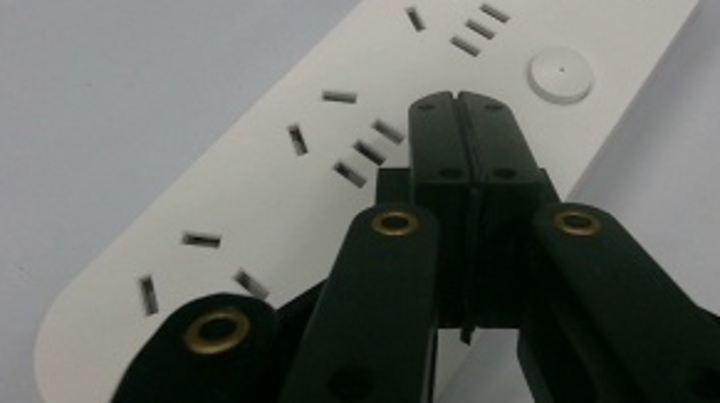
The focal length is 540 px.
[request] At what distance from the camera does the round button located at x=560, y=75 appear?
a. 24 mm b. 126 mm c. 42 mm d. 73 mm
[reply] b.
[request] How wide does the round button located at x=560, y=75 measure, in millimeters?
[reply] 15 mm
